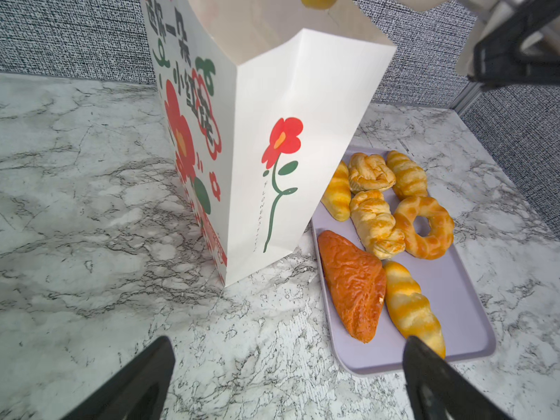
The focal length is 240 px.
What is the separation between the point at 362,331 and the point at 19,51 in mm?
688

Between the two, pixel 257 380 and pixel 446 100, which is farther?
pixel 446 100

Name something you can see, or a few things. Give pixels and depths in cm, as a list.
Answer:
- tray (467,312): 36.4 cm
- paper bag (289,145): 15.6 cm

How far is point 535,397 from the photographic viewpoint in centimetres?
32.1

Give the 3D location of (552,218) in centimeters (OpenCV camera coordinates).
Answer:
(68.9, 2.0, 57.1)

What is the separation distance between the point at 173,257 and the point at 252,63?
0.895ft

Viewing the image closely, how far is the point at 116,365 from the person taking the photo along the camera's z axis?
24.6cm

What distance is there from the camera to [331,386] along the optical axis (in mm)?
277

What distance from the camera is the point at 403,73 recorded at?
0.631m

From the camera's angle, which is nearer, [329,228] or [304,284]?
[304,284]

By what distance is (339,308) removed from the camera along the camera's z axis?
305mm

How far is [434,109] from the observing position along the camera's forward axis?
0.692m

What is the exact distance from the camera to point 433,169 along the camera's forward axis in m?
0.543

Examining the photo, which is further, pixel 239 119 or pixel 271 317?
pixel 271 317

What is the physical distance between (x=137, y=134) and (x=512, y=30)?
0.457 metres

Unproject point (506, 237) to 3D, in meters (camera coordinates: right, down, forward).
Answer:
(0.476, 0.053, 0.479)

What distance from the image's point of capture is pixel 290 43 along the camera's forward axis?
108mm

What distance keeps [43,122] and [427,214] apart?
0.638 meters
